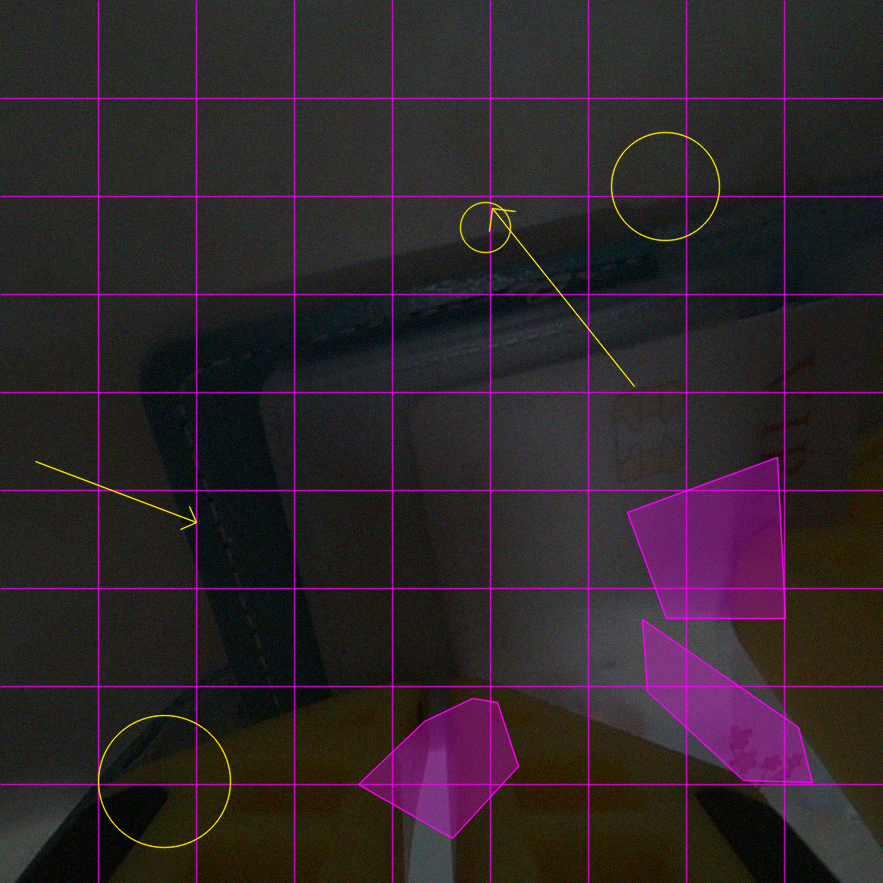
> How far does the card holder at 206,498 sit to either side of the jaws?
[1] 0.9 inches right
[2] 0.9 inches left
[2]
